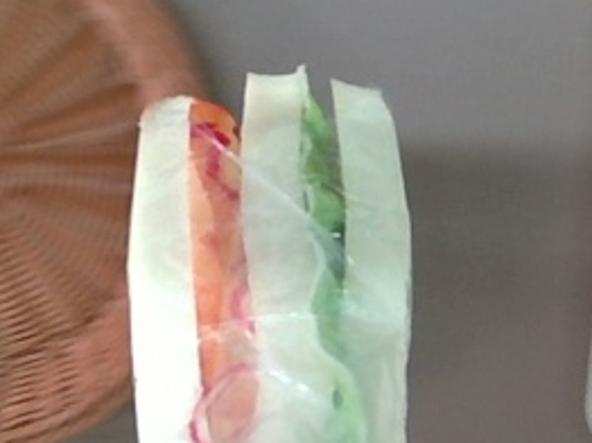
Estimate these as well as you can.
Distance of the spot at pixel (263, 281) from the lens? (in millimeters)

142 mm

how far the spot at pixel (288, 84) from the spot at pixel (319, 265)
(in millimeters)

46 mm

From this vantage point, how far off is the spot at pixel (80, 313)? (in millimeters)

477 mm

